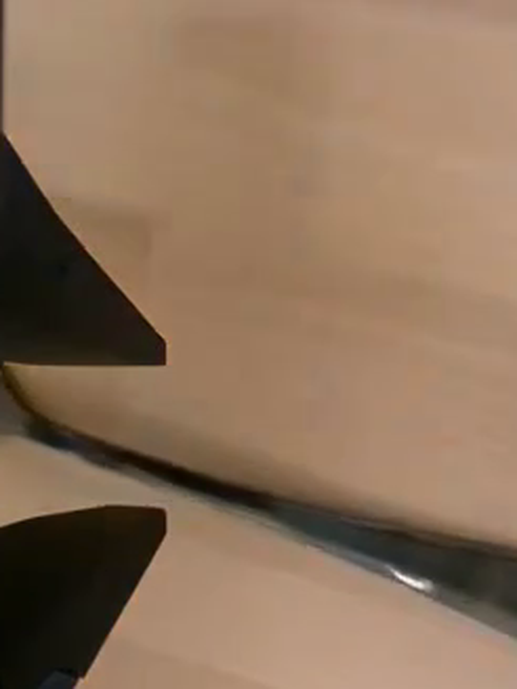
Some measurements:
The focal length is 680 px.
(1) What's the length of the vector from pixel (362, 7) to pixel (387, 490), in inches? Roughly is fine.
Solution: 4
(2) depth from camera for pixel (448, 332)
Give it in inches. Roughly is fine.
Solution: 6
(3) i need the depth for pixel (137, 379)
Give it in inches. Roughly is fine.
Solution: 6
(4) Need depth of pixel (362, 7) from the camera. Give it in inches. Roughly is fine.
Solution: 5
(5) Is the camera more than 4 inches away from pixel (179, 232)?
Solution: yes
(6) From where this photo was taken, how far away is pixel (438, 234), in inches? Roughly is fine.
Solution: 5
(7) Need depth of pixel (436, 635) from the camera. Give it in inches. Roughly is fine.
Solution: 6
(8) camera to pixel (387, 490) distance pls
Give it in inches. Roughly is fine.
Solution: 6
